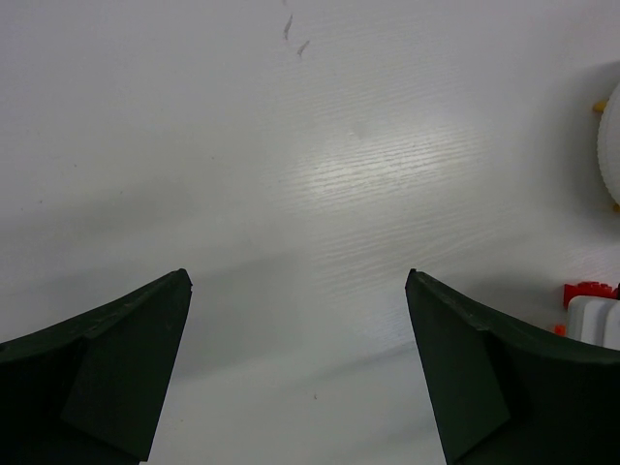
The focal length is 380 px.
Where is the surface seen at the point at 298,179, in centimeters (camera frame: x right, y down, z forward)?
(-1.1, -3.9, 27.6)

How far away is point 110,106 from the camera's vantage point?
0.819ft

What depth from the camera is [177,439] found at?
0.275 metres

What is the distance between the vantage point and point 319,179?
10.98 inches

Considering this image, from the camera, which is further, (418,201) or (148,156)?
(418,201)

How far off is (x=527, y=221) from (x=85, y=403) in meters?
0.327

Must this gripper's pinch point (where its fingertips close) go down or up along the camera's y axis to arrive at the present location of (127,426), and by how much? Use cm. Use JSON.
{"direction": "down", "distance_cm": 3.3}

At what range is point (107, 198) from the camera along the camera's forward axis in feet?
0.833

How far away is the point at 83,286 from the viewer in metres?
0.255

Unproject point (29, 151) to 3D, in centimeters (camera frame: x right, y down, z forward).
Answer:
(-18.4, -5.3, 24.3)

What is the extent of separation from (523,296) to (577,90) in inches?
6.97

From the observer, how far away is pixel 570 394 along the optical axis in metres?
0.056

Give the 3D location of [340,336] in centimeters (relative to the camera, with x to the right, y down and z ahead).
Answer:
(2.1, 8.0, 29.2)

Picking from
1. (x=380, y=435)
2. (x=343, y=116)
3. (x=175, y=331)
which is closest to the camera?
(x=175, y=331)

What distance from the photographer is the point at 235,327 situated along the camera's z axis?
0.908ft

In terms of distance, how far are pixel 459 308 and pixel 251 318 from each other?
0.658 ft

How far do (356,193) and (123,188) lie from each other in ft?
0.535

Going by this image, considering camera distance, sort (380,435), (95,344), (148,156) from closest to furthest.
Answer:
(95,344) → (148,156) → (380,435)

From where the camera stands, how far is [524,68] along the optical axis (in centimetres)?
30.1

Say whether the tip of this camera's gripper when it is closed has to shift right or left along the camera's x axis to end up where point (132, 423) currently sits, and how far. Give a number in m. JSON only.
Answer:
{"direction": "left", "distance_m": 0.043}

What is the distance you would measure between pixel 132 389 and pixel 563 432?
0.100 meters

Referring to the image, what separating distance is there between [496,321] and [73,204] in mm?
262

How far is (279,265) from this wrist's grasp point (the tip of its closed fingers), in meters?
0.131

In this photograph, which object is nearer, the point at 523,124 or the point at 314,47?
the point at 314,47

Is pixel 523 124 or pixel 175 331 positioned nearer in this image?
pixel 175 331

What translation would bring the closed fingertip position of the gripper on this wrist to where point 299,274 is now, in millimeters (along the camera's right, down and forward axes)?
(-4, 12, 133)

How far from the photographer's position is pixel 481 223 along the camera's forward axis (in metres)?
0.306
